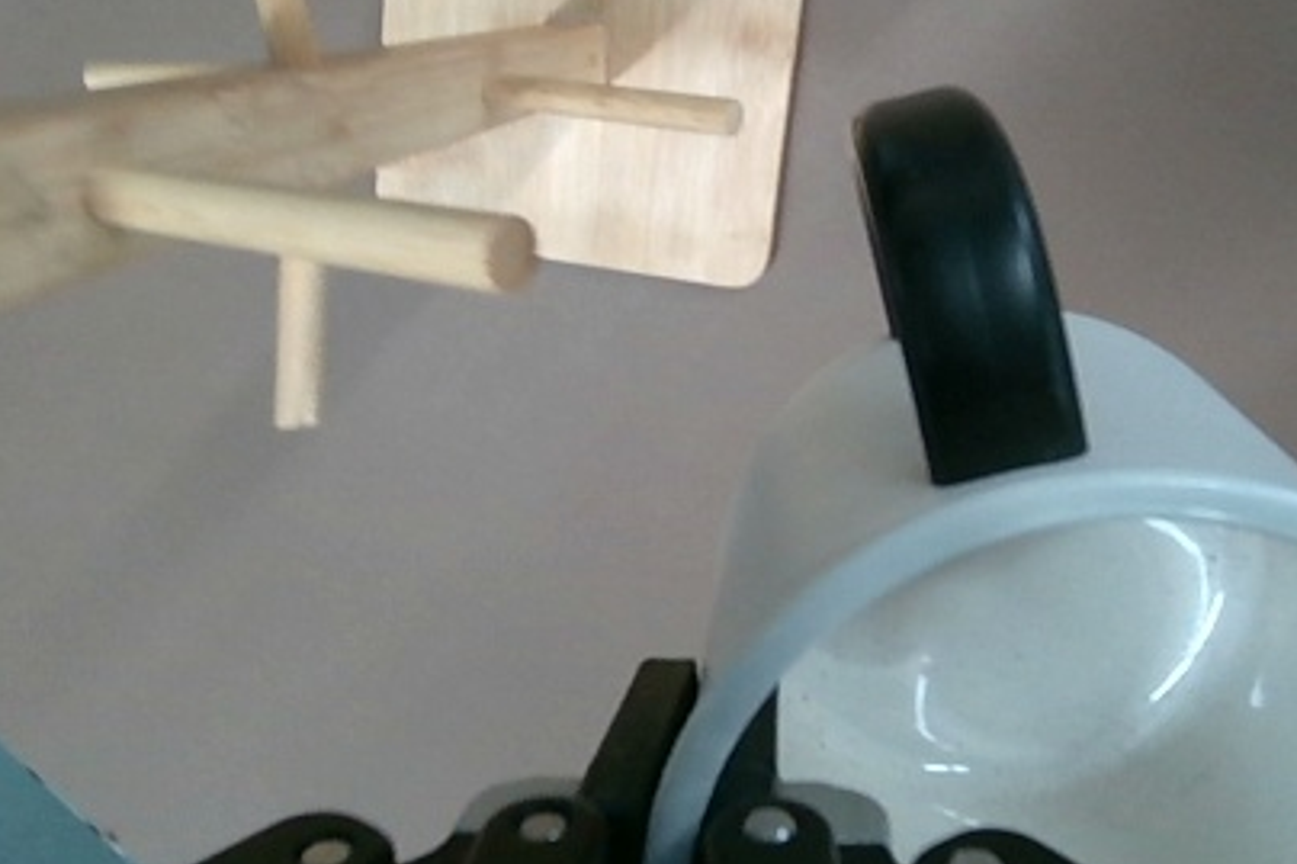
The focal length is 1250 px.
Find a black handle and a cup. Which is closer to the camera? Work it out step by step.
Black handle: at (967, 287), depth ≈ 11.7 cm
Cup: at (1125, 643), depth ≈ 19.9 cm
Compare the depths: 11.7 < 19.9
Closer to the camera: black handle
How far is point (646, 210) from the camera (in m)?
0.49
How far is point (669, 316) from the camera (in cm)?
50.7
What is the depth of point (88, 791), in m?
0.61
